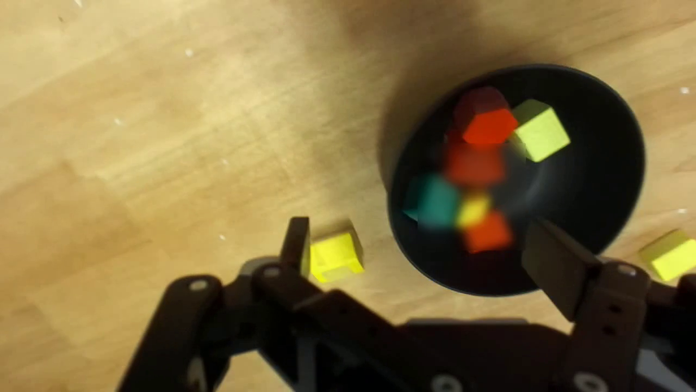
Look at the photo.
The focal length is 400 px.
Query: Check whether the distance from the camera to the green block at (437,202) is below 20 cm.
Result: No
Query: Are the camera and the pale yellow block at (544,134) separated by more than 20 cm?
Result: Yes
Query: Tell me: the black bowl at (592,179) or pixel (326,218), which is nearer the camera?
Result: black bowl at (592,179)
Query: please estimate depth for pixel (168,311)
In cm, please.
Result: 10
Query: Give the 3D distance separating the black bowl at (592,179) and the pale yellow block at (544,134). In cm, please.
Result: 6
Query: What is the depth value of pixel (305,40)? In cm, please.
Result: 29
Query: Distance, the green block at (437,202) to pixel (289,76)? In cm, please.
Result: 15
